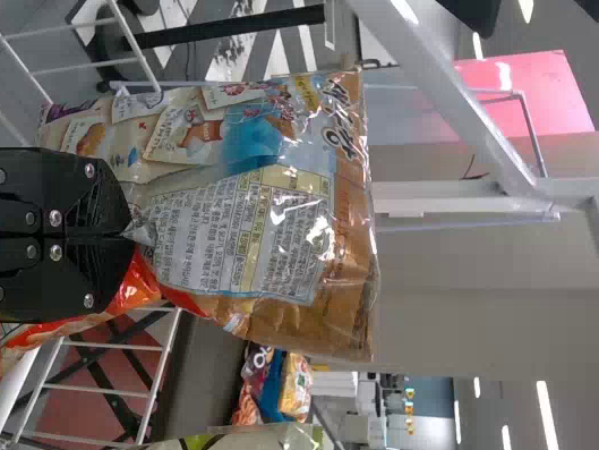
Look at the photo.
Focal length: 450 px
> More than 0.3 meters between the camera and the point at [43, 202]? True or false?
false
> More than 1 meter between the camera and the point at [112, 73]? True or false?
true
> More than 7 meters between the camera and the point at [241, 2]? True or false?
false
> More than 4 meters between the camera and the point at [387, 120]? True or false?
false
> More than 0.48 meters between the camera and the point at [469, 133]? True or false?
false
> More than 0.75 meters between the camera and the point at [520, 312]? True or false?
true
